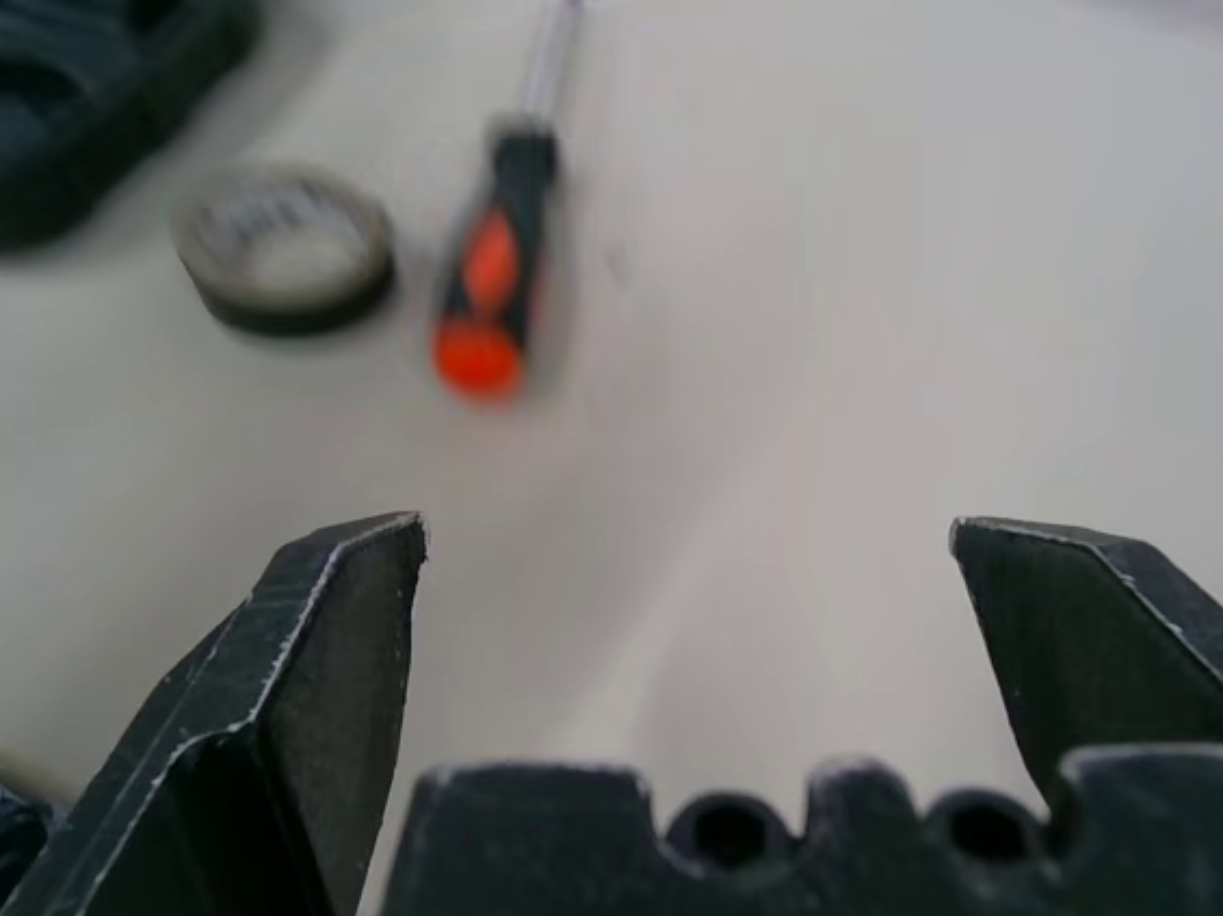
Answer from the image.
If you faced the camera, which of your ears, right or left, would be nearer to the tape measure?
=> right
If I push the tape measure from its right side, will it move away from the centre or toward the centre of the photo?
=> away from the centre
